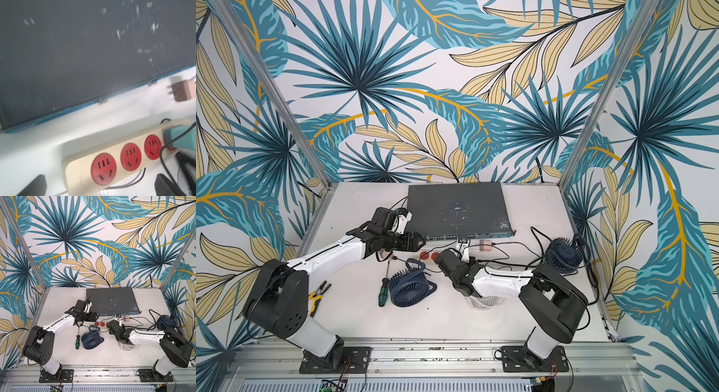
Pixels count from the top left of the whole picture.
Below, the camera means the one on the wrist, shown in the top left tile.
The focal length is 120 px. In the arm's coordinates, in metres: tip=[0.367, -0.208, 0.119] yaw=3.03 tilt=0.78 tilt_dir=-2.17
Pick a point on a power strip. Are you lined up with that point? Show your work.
Power strip: at (75, 171)
Where the gripper would land if lowered vertically: (78, 163)
Error right in the image ≈ -0.004 m
Error up in the image ≈ -0.009 m
Image right, in the arm's axes = (cos(yaw), sin(yaw)) = (cos(3.03), sin(3.03)) = (-0.994, 0.111)
Image up, in the arm's axes = (-sin(yaw), cos(yaw)) = (-0.111, -0.994)
Move = error right × image right + error up × image up = -0.004 × (-0.994, 0.111) + (-0.009) × (-0.111, -0.994) = (0.005, 0.009) m
New position = tip + move = (0.367, -0.208) + (0.005, 0.009) = (0.372, -0.199) m
Length of the move = √(0.005² + 0.009²) = 0.010 m
Lined up (within 0.02 m)? 0.010 < 0.02, so yes
